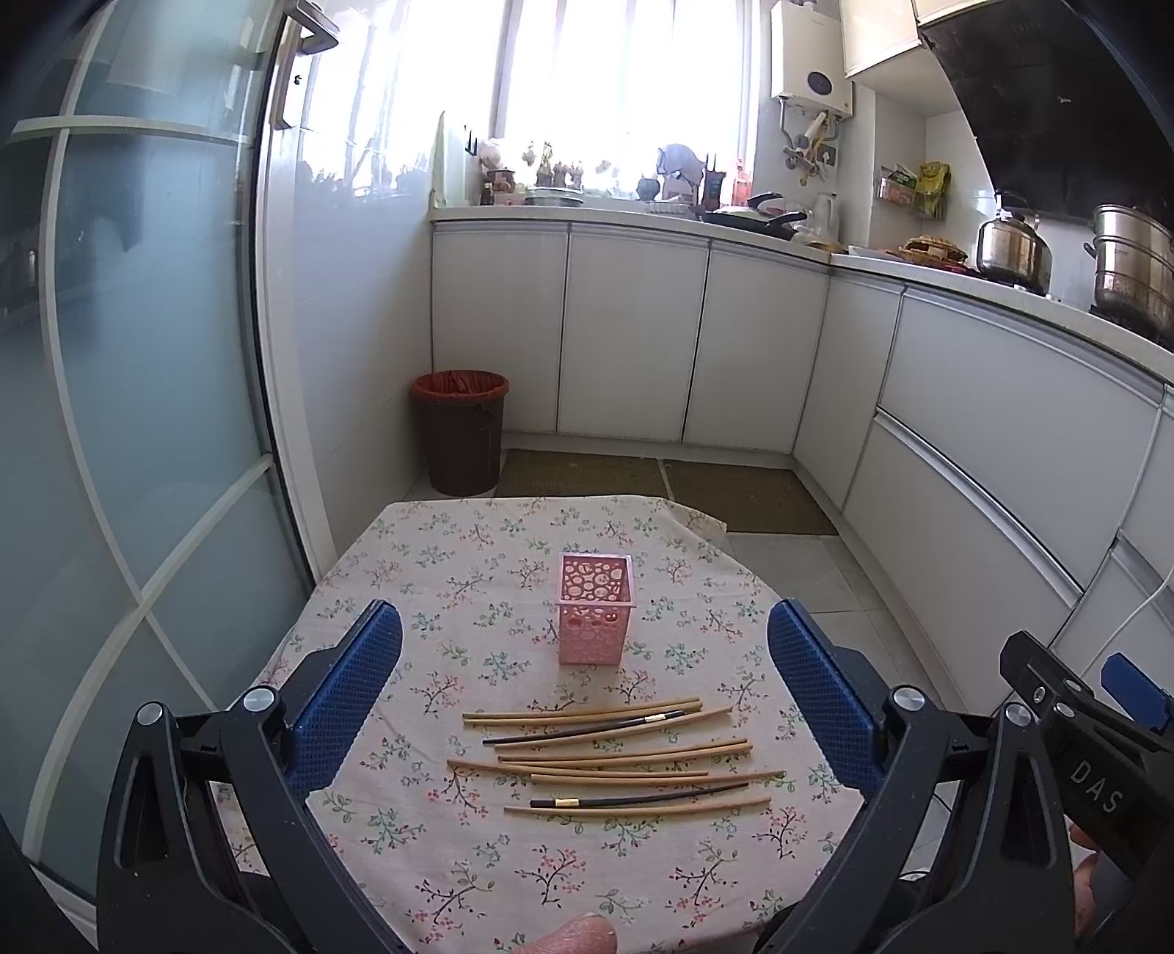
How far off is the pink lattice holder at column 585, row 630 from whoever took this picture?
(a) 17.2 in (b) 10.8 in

a

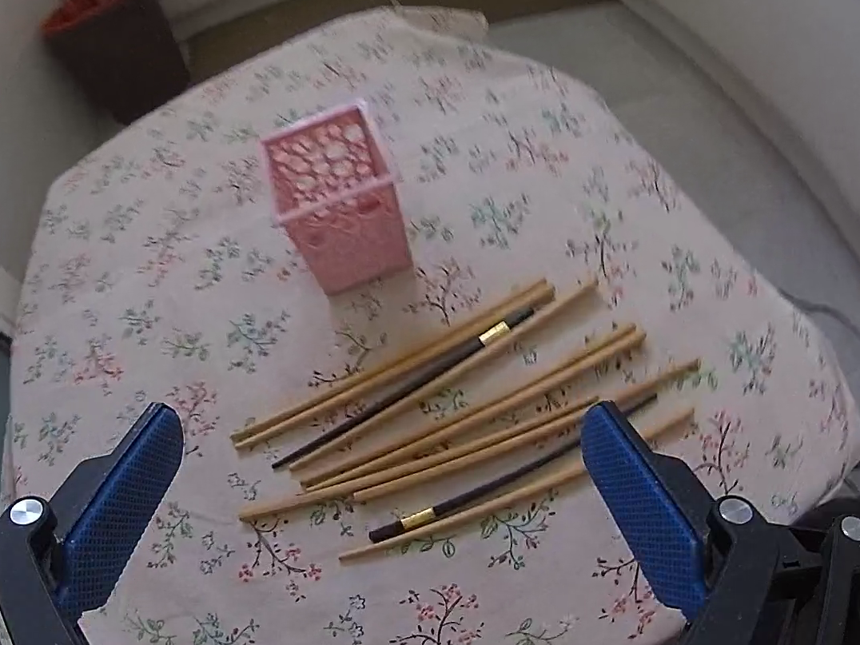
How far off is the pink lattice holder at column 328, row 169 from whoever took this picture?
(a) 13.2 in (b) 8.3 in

a

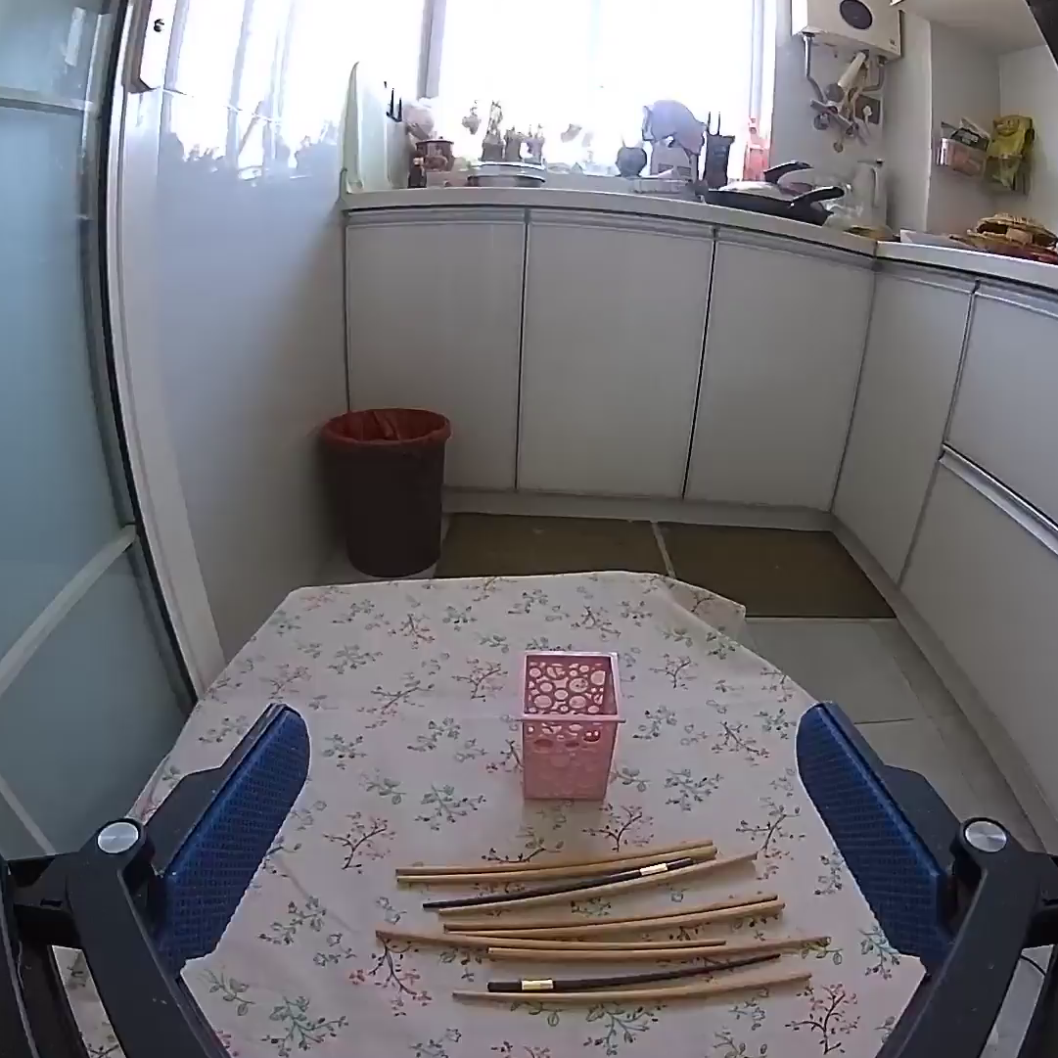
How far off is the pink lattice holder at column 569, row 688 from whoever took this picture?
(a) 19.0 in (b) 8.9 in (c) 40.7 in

a

